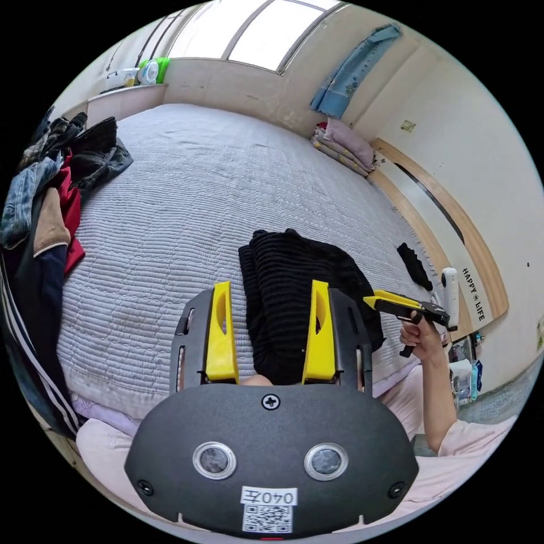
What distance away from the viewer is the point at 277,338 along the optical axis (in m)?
0.17

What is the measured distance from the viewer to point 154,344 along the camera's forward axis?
0.15 meters

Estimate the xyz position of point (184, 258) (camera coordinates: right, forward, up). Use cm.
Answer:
(-13.5, 21.4, 2.7)

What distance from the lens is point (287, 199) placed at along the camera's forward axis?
424 millimetres

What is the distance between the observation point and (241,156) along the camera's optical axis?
477mm

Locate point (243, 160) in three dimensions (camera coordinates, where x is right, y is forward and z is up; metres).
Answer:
(-0.113, 0.463, 0.407)

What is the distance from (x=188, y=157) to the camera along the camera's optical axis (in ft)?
1.17

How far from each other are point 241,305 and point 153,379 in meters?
0.15

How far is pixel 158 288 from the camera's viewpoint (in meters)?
0.18

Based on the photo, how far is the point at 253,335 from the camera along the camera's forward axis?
193 mm

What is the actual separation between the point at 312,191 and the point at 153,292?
582 mm

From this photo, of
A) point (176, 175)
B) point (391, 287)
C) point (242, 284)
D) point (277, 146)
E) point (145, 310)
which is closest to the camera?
point (145, 310)

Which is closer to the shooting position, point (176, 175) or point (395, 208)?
point (176, 175)

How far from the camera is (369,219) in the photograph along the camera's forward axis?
66.9cm

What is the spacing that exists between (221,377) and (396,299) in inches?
11.28

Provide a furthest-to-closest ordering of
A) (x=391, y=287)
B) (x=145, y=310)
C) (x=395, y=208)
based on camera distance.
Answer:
1. (x=395, y=208)
2. (x=391, y=287)
3. (x=145, y=310)

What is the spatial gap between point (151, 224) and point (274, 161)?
55.3 centimetres

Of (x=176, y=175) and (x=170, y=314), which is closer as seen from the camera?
(x=170, y=314)

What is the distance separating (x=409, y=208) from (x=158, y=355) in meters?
1.52

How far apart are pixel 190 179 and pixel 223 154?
226 millimetres

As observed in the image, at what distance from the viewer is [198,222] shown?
0.848ft

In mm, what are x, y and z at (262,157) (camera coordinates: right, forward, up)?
(-53, 540, 485)

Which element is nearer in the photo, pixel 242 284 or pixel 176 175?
pixel 242 284
